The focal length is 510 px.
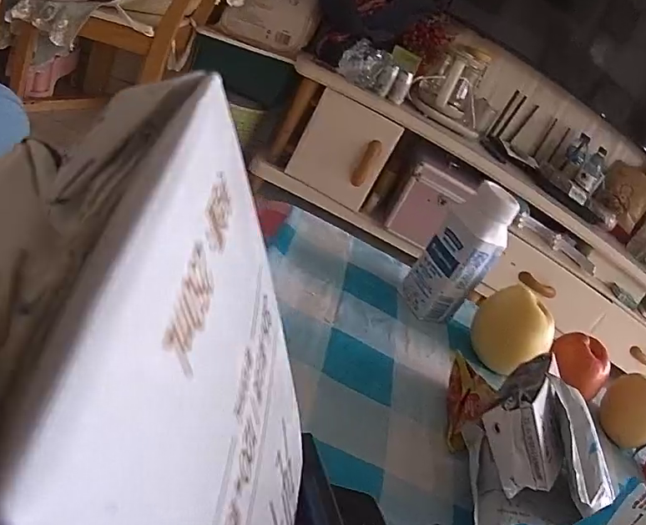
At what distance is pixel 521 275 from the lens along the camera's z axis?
150.3 cm

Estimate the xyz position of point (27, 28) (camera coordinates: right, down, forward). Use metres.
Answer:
(-0.739, -0.651, 1.099)

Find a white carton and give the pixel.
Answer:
(139,371)

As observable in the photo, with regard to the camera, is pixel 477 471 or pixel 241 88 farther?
pixel 241 88

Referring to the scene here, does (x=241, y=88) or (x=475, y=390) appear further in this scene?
(x=241, y=88)

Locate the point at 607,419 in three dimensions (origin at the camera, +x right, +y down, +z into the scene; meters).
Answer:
(0.313, 0.154, 0.474)

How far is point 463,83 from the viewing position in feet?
4.585

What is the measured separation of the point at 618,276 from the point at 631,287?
0.233 ft

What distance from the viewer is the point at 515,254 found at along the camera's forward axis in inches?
58.24

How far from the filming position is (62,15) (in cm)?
106.5

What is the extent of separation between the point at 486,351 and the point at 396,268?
0.133 metres

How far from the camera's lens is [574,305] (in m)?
1.520

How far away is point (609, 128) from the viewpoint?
156.3 cm

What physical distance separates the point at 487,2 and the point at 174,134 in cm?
166.5

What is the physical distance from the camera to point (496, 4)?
1.410 metres

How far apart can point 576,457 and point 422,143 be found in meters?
1.301

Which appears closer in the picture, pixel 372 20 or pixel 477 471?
pixel 477 471

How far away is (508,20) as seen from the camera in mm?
1428
